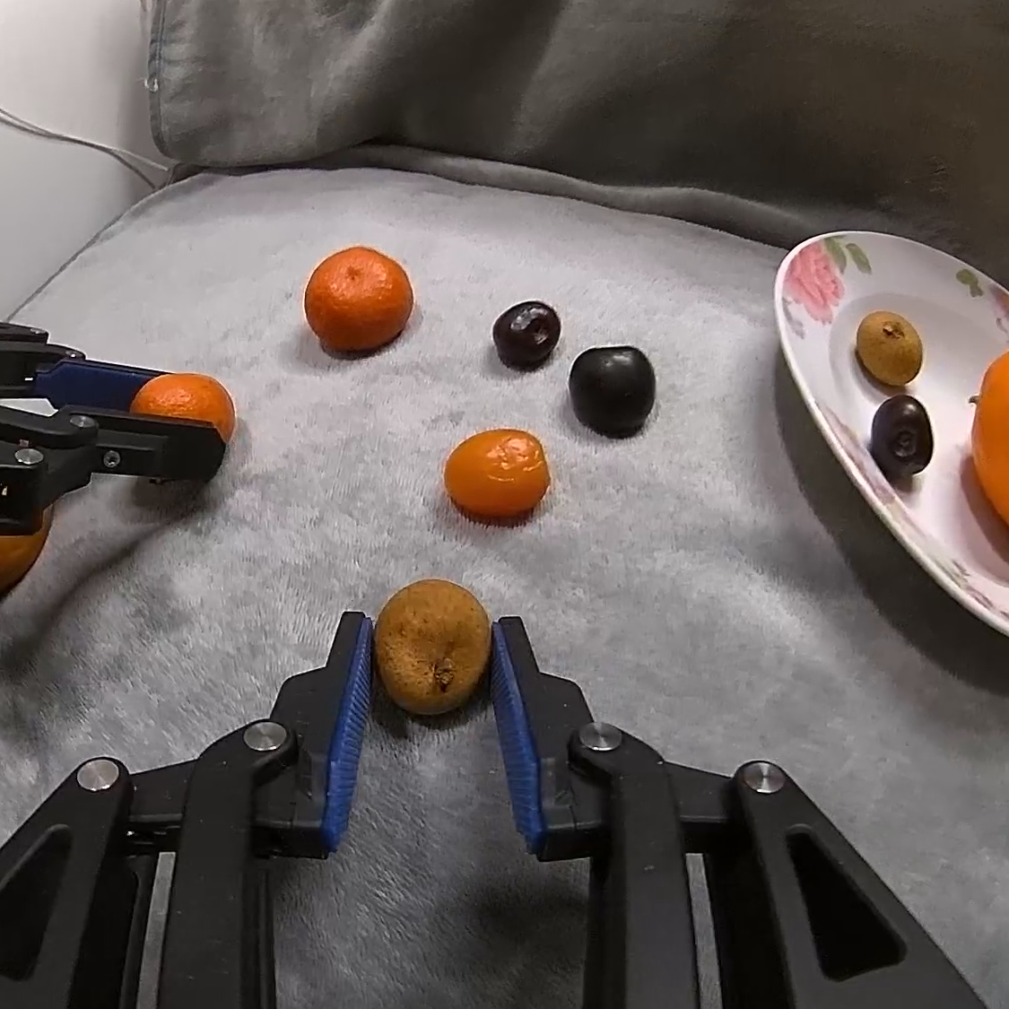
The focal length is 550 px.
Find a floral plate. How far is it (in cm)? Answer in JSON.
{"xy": [813, 285], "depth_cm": 14.8}
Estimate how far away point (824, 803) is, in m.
0.085
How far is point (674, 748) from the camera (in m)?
0.104
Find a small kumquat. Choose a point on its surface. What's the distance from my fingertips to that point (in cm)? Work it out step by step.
Where the fingertips would meet: pixel (429, 644), depth ≈ 12.9 cm
Small kumquat: pixel (495, 474), depth ≈ 14.0 cm
Forward = object depth - fingertip depth = 14.0 - 12.9 = 1.1 cm
Right of the fingertips ≈ 1.7 cm
Down from the fingertips ≈ -4.1 cm
Distance = sqrt(forward^2 + right^2 + down^2) = sqrt(1.1^2 + 1.7^2 + (-4.1)^2) = 4.6 cm
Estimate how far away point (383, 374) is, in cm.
19.3
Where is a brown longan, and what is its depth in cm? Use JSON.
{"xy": [432, 657], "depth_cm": 10.9}
